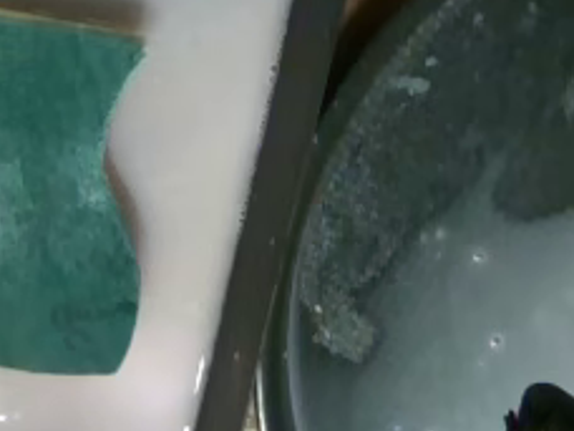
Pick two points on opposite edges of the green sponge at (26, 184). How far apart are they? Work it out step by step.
Actual span ≈ 11.3 cm
Edges: (24, 368), (28, 15)
Span in pixels = √((28 - 24)² + (368 - 15)²) = 353 px
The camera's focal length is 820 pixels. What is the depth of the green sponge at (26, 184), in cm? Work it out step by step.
Depth = focal length · actual span / span in pixels = 820 · 11.3 / 353 = 26.2 cm
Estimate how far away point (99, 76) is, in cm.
25.9
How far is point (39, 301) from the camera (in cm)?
26.3
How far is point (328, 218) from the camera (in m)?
0.303
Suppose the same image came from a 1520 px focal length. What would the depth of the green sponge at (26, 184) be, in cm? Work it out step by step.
Depth = focal length · actual span / span in pixels = 1520 · 11.3 / 353 = 48.7 cm
